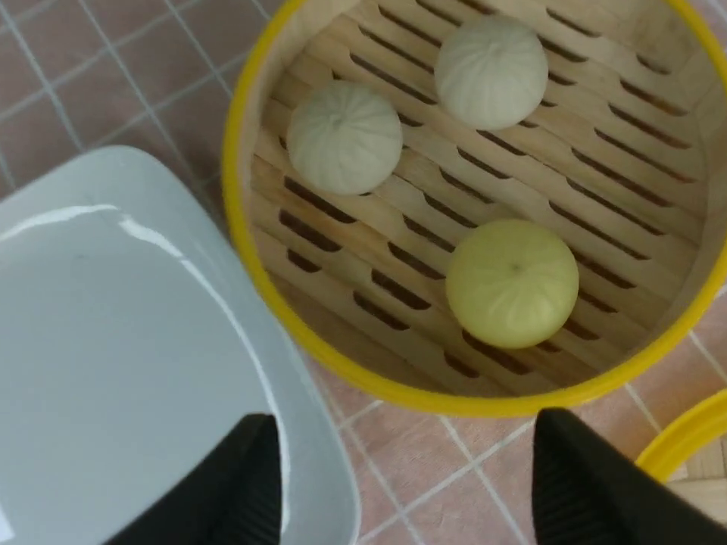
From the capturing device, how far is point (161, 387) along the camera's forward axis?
32.3 cm

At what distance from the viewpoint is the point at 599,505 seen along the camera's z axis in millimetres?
86

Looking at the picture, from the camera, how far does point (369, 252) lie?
31.1 cm

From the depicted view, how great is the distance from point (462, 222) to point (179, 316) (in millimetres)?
140

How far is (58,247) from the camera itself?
34.0cm

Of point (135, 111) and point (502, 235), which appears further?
point (135, 111)

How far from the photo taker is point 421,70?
327mm

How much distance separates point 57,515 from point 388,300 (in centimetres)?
18.0

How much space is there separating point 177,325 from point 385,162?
4.92 inches

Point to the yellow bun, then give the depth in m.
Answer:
[512, 282], 0.265 m

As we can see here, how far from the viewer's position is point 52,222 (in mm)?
341

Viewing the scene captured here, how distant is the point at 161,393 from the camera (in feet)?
1.059

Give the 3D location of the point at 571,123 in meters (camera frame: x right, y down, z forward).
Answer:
(0.095, -0.068, 0.316)

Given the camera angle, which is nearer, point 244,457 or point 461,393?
point 244,457

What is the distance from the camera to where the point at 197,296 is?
327 millimetres

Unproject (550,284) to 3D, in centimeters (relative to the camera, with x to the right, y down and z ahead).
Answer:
(7.3, 0.5, 26.5)

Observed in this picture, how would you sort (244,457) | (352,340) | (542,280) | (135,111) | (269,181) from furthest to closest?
(135,111) > (269,181) > (352,340) > (542,280) > (244,457)

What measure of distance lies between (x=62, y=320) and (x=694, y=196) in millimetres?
297
